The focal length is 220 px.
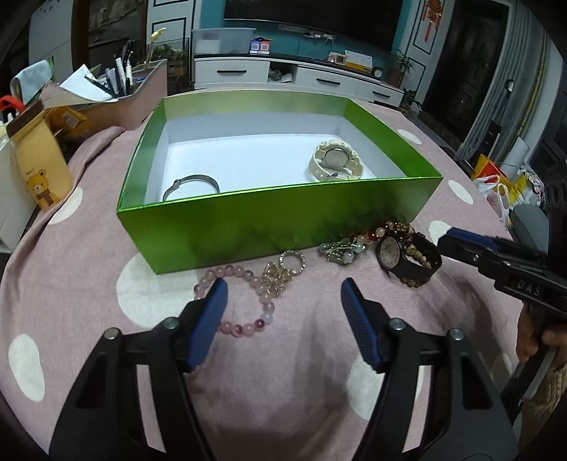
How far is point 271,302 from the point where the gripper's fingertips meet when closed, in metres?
0.030

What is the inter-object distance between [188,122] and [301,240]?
220 mm

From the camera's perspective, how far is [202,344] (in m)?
0.073

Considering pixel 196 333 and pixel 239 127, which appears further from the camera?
pixel 239 127

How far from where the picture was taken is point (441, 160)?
1.317ft

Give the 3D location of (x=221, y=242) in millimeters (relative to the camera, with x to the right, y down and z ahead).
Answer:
(-42, 12, 144)

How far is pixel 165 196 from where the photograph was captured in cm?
19.5

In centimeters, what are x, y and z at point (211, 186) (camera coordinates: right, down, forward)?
(-7.5, -4.0, 21.8)

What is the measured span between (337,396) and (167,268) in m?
0.155

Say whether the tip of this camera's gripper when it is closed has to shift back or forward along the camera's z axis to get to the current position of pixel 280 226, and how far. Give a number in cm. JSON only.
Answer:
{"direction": "forward", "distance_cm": 1.9}

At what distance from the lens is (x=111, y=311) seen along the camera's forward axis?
4.70 inches

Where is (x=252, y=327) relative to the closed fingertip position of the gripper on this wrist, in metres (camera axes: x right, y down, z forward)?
(-0.021, 0.035, 0.005)

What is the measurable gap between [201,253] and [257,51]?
6.157 feet

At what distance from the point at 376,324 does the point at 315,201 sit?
87 mm

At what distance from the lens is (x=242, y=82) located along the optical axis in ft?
4.864

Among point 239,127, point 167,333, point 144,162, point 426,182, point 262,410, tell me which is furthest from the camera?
point 239,127

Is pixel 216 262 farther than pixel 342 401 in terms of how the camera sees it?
Yes

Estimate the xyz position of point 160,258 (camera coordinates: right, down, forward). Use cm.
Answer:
(-8.7, 2.4, 13.5)

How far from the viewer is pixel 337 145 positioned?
0.789ft

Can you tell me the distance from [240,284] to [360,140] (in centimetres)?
26.0

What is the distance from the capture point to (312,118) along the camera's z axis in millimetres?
306

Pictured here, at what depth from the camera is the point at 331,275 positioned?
0.175 m

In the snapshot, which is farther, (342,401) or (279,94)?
(279,94)

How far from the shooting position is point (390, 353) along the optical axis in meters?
0.060

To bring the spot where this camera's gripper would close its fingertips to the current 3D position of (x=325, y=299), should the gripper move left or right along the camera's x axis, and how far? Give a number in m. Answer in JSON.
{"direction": "right", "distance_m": 0.033}

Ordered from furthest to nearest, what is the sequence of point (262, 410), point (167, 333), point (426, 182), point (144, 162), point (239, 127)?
point (239, 127) → point (426, 182) → point (144, 162) → point (262, 410) → point (167, 333)

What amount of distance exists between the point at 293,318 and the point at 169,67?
2.024 m
